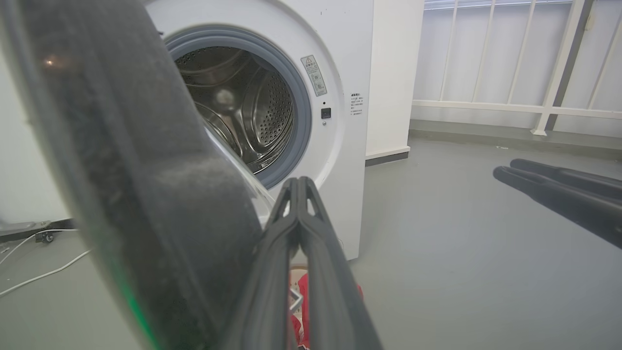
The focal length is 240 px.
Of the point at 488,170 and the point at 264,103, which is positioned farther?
the point at 488,170

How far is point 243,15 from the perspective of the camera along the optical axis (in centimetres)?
40.1

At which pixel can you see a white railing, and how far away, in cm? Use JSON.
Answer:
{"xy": [534, 107], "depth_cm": 149.3}

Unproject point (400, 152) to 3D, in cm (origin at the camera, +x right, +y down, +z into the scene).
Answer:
(54.1, -9.6, 140.8)

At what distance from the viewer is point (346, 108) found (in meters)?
0.51

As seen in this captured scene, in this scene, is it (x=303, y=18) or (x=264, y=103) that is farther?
(x=264, y=103)

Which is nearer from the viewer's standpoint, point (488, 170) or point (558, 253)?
point (558, 253)

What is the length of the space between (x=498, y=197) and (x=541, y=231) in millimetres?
233

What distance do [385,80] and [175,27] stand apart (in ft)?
3.38

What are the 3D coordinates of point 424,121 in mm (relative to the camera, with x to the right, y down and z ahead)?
(925, -373, 1885)

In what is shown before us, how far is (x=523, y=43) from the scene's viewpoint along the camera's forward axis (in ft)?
4.58

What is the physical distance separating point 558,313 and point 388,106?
101.2 cm

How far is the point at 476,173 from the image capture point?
4.019ft

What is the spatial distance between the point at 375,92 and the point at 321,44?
81.0cm

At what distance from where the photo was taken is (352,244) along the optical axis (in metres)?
0.70

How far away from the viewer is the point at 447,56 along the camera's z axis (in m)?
1.65

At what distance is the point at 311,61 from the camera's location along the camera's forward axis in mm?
470

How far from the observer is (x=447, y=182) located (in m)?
1.16
